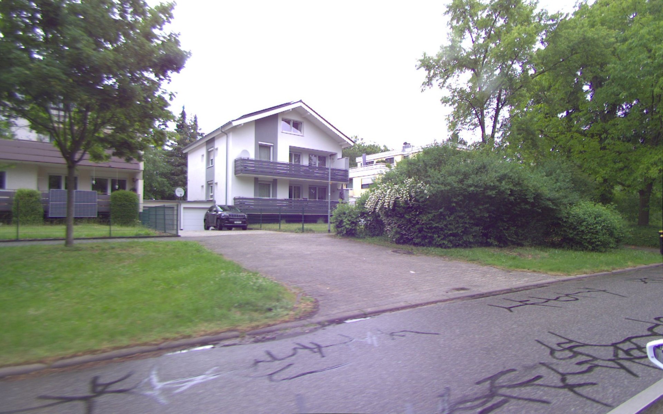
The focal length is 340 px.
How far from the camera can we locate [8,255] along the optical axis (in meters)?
7.95

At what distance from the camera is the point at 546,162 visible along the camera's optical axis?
1601 cm

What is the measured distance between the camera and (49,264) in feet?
24.3

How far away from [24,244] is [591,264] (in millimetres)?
16121

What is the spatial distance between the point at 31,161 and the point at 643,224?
37.3m

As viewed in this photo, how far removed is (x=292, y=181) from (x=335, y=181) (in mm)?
4049

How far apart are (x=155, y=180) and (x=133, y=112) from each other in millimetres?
35122

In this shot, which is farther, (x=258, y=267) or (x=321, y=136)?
(x=321, y=136)

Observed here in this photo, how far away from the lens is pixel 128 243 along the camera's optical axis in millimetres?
10645

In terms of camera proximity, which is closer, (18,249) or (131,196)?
(18,249)

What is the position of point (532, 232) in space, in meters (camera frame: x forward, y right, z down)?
(14.51, 8.48, 0.92)

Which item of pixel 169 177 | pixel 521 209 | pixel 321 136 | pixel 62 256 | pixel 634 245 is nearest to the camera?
pixel 62 256

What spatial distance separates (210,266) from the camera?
784cm

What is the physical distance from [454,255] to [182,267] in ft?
26.5

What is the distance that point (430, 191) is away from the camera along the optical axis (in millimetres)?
12398

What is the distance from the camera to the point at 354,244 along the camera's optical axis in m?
12.9

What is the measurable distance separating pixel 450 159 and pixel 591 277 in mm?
6187

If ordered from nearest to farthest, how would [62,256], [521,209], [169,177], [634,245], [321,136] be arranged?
[62,256] < [521,209] < [634,245] < [321,136] < [169,177]

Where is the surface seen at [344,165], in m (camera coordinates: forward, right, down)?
(30.65, 0.92, -3.84)

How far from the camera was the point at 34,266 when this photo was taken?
714 centimetres

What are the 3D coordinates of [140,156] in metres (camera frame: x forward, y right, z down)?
(10.93, -6.24, -1.64)

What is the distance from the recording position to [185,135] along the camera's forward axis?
48335 mm

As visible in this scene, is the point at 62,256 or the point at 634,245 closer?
the point at 62,256
